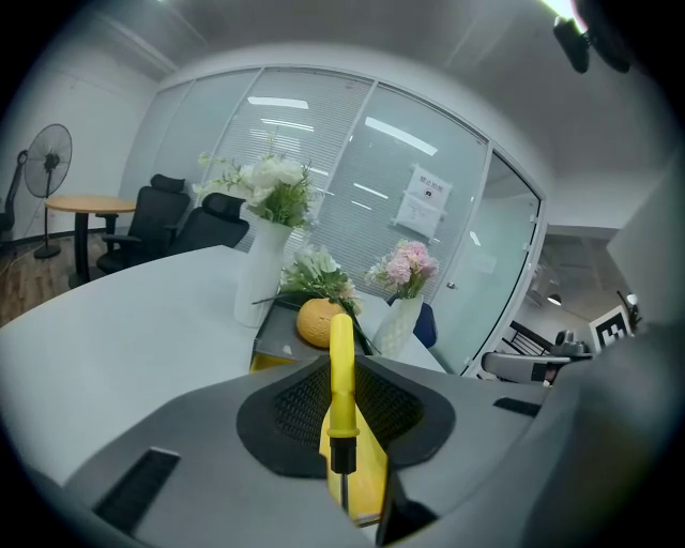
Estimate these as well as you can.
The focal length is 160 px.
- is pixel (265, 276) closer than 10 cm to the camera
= no
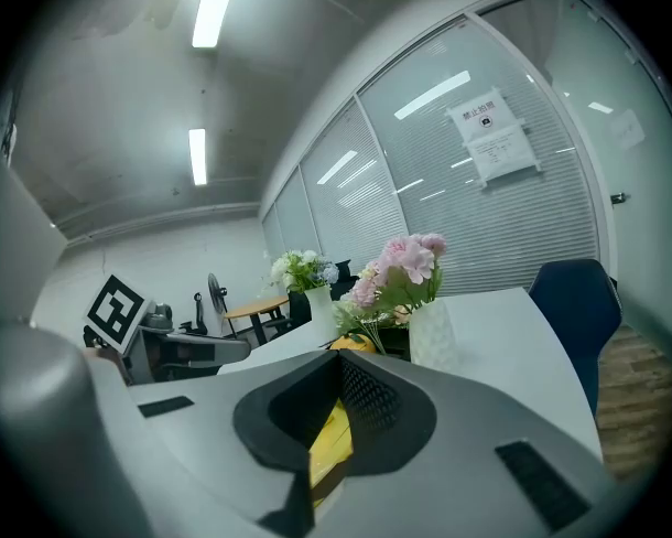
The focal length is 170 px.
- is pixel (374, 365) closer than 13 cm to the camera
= yes
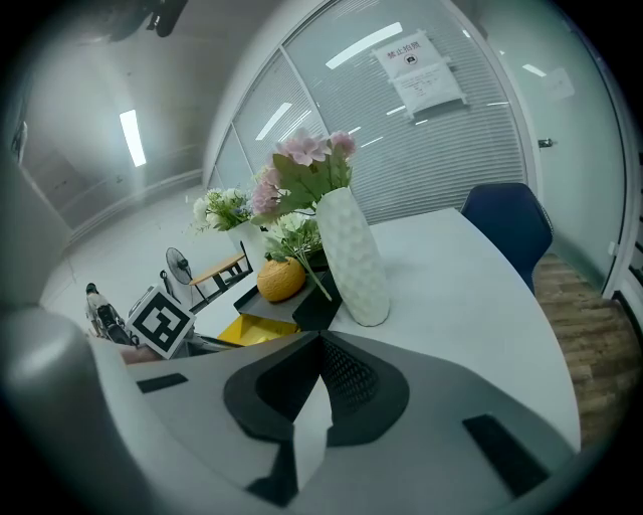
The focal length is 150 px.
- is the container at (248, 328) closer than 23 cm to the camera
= no
